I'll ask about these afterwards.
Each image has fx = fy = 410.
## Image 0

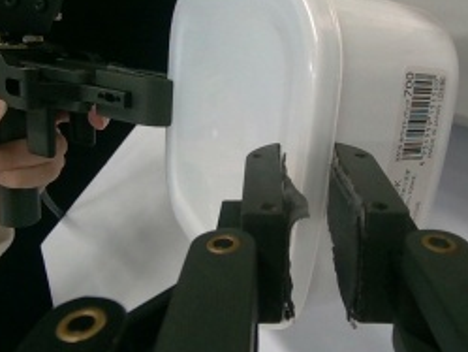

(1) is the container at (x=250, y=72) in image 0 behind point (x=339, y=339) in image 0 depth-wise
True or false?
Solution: false
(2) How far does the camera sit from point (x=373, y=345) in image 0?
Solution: approx. 7.6 in
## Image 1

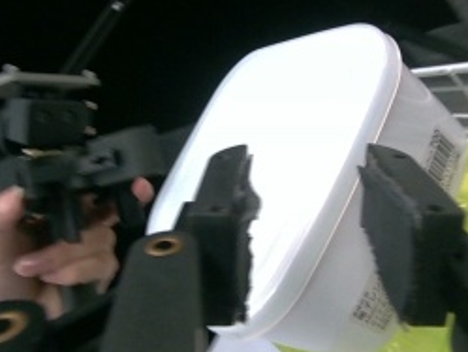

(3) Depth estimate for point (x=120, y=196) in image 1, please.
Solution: approx. 10.2 in
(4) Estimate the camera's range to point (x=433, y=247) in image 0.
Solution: approx. 2.6 in
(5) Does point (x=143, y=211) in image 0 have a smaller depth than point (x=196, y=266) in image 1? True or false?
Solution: false
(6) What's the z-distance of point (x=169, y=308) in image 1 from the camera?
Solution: approx. 2.3 in
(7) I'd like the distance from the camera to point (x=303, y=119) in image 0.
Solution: approx. 4.0 in
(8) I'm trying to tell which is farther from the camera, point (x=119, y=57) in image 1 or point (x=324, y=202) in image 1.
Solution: point (x=119, y=57) in image 1
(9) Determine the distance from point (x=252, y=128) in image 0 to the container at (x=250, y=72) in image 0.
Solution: approx. 0.8 in
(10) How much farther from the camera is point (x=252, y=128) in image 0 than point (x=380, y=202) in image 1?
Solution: 2.5 in
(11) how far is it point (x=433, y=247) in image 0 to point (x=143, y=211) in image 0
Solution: approx. 14.0 in
